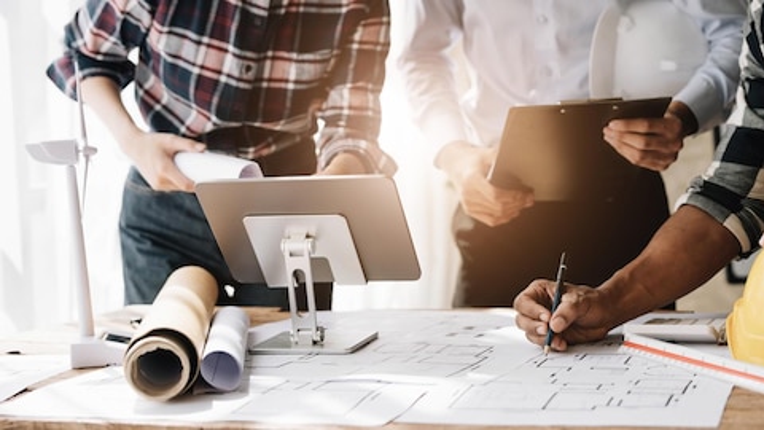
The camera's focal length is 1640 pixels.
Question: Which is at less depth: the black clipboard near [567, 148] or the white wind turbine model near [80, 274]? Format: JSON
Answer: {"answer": "white wind turbine model"}

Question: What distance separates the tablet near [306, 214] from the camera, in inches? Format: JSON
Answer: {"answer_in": 83.0}

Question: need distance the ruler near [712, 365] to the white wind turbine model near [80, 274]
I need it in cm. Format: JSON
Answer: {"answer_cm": 82.2}

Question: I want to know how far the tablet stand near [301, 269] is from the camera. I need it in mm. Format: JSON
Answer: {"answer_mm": 2130}

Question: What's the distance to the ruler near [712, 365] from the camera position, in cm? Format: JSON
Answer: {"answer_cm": 186.1}

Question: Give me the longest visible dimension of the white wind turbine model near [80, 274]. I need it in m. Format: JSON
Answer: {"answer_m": 0.369}

